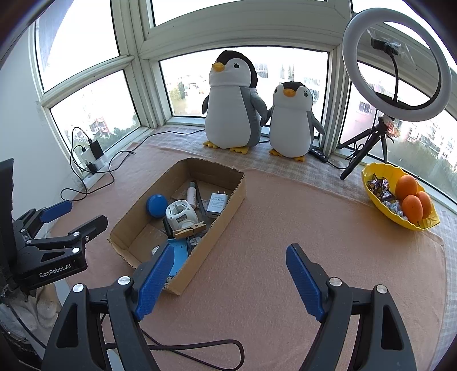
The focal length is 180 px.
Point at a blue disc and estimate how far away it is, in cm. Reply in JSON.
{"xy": [157, 204], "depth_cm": 35.8}
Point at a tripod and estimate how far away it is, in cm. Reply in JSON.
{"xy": [372, 133], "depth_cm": 31.4}
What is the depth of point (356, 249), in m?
0.273
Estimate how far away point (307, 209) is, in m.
0.355
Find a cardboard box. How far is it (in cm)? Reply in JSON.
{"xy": [137, 233], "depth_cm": 34.1}
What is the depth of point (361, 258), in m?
0.259
